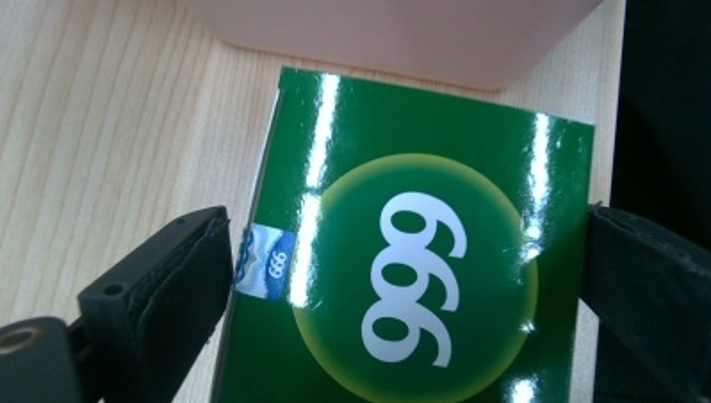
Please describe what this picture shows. The picture shows a glossy green box marked with the number 666 between two black gripper jaws on a light wood-grain surface, with part of a pale pink object behind it.
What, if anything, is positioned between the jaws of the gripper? A green box
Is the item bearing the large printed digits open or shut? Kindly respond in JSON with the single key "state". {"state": "shut"}
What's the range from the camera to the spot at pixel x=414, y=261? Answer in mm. 83 mm
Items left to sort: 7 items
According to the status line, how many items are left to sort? There are 7 items left to sort.
